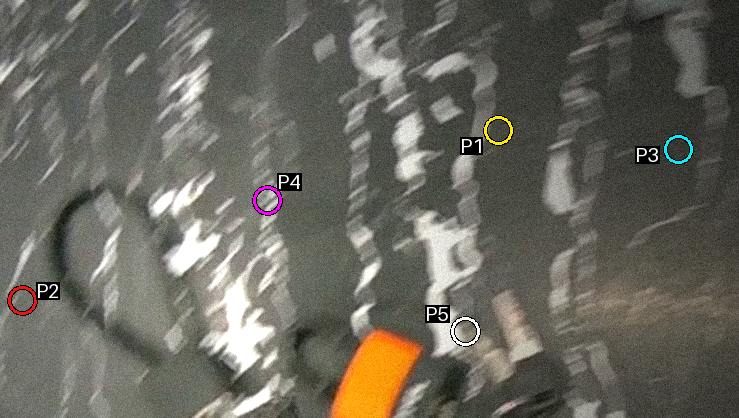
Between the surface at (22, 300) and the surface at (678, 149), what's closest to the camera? The surface at (678, 149) is nearer the lens.
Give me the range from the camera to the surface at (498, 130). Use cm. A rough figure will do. Around 37 centimetres.
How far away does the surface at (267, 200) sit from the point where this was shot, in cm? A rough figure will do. It's about 41 centimetres away.
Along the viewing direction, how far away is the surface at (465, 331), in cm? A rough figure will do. Its depth is about 36 centimetres.
